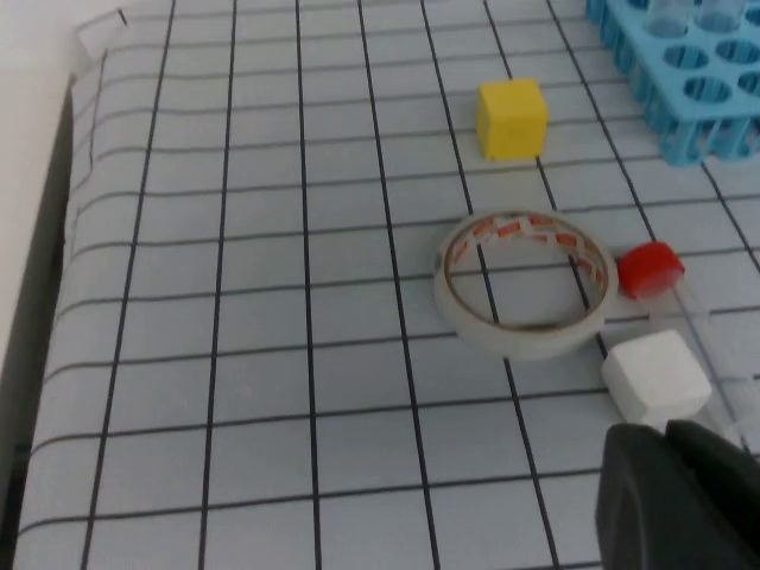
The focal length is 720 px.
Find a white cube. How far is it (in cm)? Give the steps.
Location: (656, 372)
Edge pixels: (612, 401), (697, 361)
Apparent size = sqrt((697 - 612)**2 + (401 - 361)**2) = 94 px
True size ~ 4.2 cm
Depth = focal length * true size / apparent size = 720 * 4.2 / 94 = 32.2 cm
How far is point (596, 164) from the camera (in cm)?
46.1
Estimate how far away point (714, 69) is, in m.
0.43
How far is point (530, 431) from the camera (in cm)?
34.3
